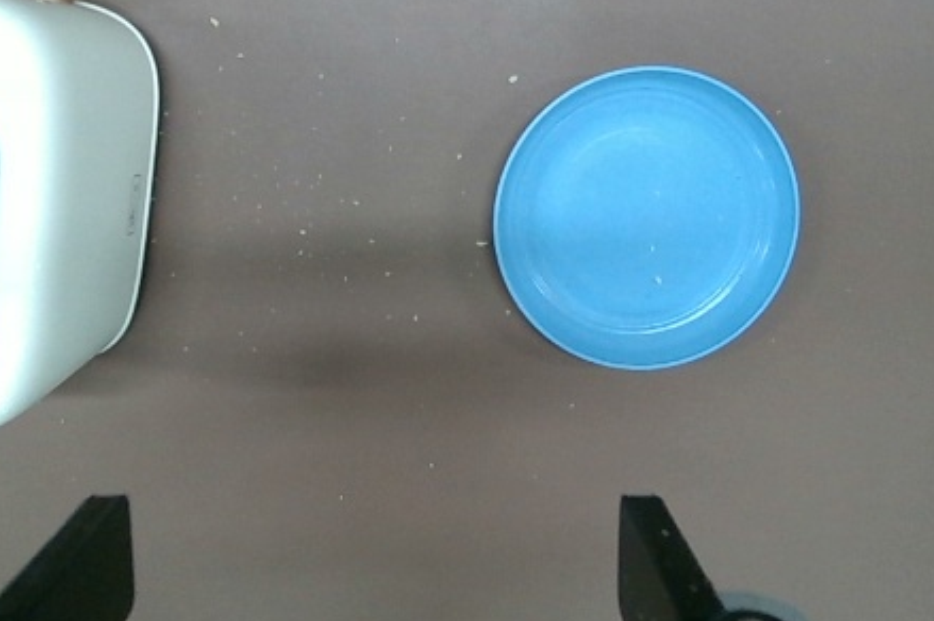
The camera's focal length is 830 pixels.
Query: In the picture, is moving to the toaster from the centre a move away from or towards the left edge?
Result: towards
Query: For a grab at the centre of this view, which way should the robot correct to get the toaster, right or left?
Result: left
